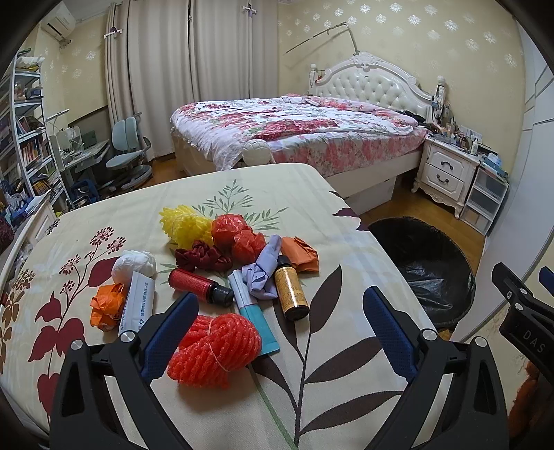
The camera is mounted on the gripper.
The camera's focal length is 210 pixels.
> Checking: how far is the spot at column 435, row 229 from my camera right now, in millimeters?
394 millimeters.
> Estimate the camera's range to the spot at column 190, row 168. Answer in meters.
1.702 meters.
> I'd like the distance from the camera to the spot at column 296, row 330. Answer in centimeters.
18.2 centimeters.
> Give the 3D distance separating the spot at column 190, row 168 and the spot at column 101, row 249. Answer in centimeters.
162.4 centimeters.
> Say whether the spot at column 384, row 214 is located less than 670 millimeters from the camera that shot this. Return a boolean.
False
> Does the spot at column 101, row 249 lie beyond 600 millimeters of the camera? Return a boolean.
False
